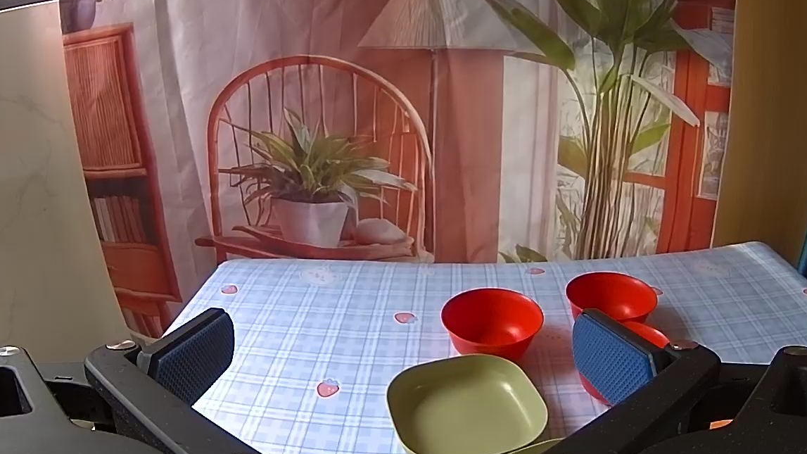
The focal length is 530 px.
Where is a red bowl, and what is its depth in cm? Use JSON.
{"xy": [490, 322], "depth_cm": 63.8}
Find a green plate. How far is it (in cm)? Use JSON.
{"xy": [464, 407], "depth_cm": 50.7}
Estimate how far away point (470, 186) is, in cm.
88.2
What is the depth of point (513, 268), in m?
0.798
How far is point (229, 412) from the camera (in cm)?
51.2
